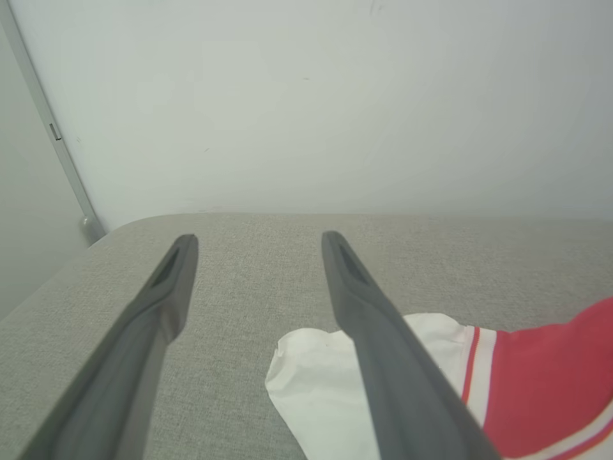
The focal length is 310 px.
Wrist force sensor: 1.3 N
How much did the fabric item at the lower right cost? The photo doesn't show its price, so I can't tell.
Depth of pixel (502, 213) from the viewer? About 606 mm
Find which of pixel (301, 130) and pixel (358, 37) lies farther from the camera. Pixel (301, 130)
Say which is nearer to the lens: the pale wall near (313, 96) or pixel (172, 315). Pixel (172, 315)
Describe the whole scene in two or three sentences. A red and white piece of fabric with stripes lies on a plain grey surface, towards the lower right and running out of view. Two grey gripper fingers reach in from the bottom edge, and a pale wall rises behind the surface.
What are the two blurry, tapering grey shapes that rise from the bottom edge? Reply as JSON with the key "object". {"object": "gripper fingers"}
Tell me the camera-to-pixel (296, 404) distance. About 206 mm
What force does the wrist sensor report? 1.3 N
